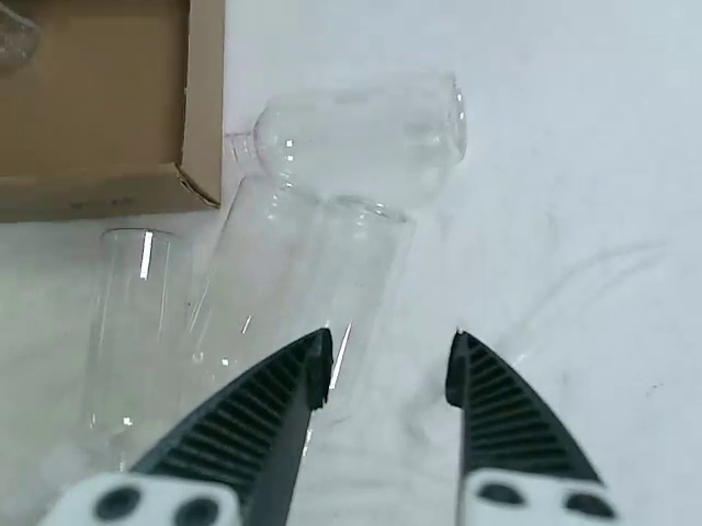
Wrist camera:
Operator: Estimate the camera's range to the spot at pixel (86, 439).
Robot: 23.6 centimetres
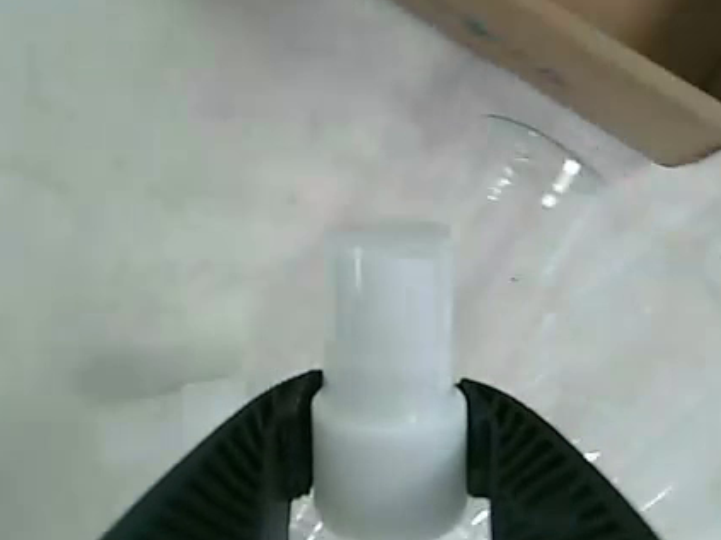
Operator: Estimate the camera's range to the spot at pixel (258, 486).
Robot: 10.5 centimetres
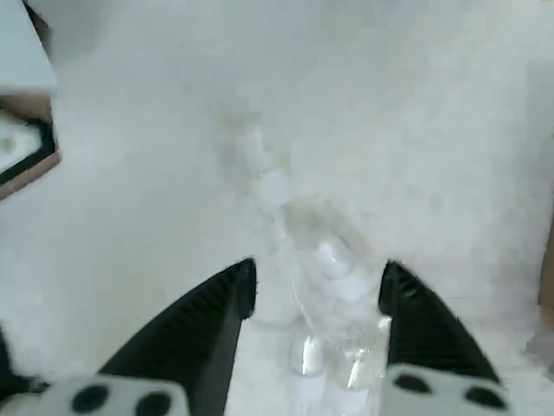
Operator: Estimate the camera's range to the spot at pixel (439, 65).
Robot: 18.1 centimetres
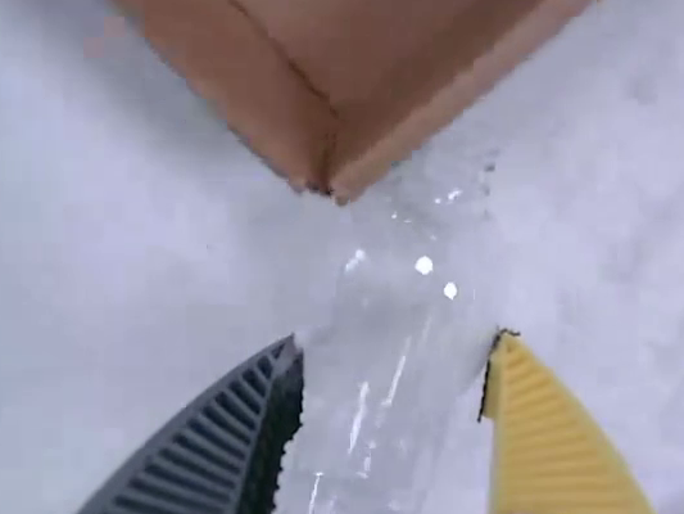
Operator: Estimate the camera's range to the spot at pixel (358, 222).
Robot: 13.7 centimetres
